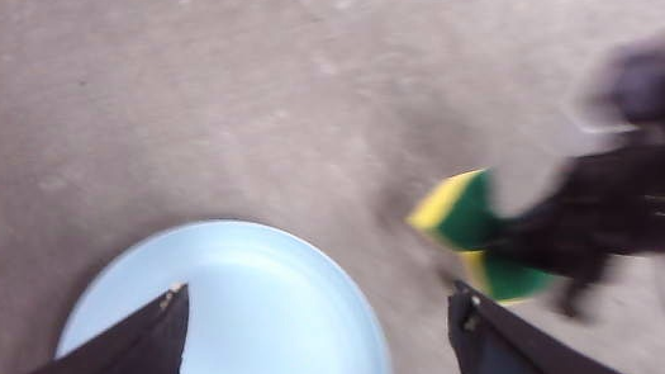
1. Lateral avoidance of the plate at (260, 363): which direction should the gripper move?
right
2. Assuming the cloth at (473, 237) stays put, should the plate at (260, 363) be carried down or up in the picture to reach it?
up
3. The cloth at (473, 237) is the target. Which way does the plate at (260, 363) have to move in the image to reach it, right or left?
right
